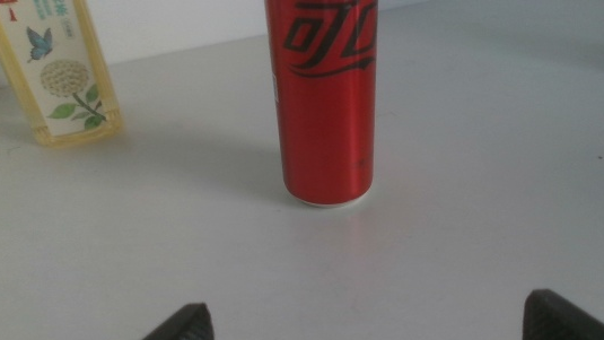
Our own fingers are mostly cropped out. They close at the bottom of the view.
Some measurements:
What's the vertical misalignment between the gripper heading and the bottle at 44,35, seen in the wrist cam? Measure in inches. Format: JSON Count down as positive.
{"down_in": -2.2}
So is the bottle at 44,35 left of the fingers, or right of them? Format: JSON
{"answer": "left"}
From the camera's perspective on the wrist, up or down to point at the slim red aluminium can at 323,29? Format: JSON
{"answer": "up"}
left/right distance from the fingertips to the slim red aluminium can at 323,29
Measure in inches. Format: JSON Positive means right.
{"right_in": -0.7}
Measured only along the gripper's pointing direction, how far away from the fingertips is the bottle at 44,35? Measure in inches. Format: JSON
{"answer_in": 9.5}
